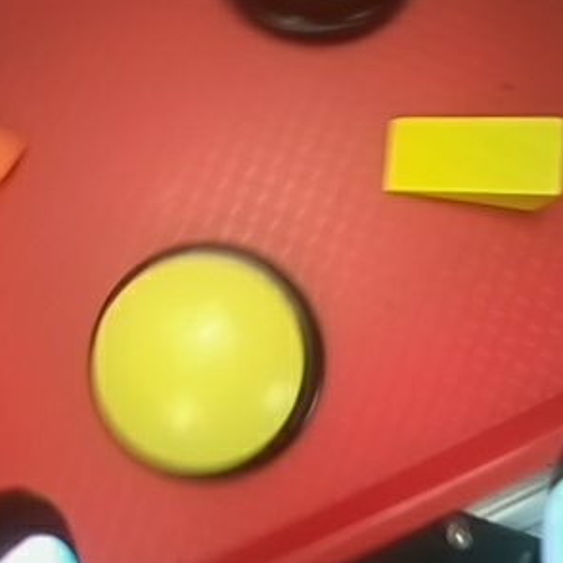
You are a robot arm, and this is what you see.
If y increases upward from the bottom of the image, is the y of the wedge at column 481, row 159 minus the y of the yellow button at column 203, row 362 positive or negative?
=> Positive.
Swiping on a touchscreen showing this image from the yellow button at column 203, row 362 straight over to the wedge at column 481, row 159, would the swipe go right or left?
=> Right.
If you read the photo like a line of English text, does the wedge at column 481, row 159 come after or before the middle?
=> After.
